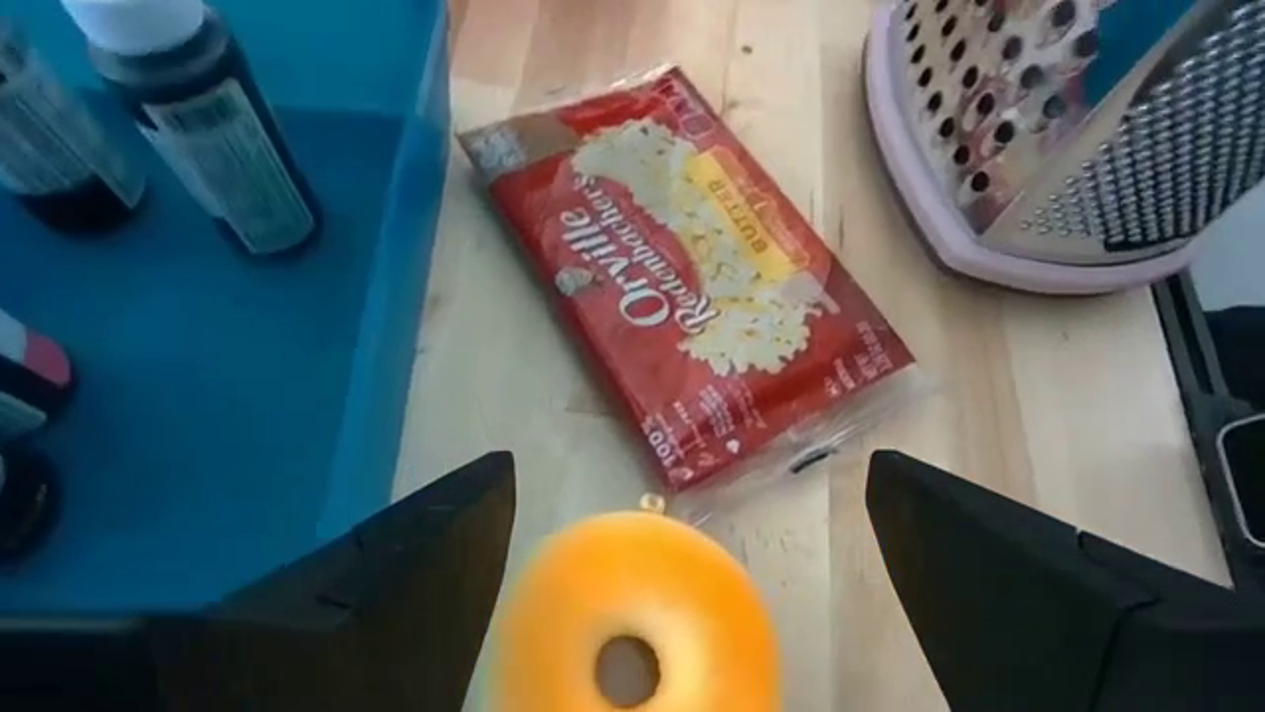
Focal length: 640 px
The position of the dark bottle near (28, 485), relative to the small labelled bottle near (168, 60) in the camera's left/right, up/down and forward/back directions, is 5.4 cm left, 10.9 cm down and 2.1 cm forward.
The answer for where the dark bottle near (28, 485) is vertically in the image relative to the white label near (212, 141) is down.
With the camera unmoved, the horizontal direction the white label must move in to be centred is right.
